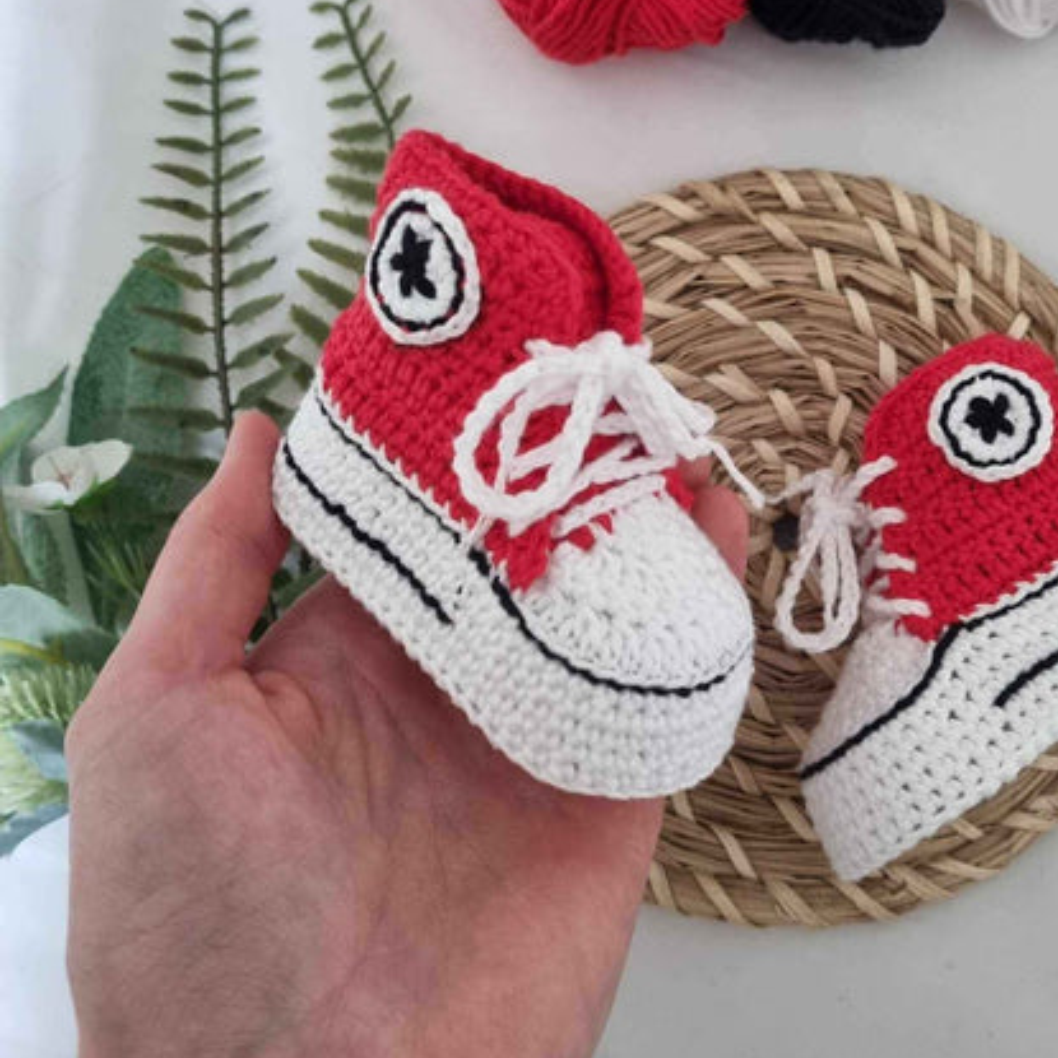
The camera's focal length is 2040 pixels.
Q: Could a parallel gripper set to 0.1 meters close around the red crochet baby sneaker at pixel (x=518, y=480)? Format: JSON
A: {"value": true}
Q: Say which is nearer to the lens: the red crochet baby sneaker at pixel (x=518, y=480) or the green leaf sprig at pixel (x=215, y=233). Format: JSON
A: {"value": "red crochet baby sneaker"}
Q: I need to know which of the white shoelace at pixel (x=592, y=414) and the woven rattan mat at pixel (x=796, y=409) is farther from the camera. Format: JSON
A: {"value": "woven rattan mat"}
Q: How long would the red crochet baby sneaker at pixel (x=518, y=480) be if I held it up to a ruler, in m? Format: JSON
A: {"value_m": 0.114}
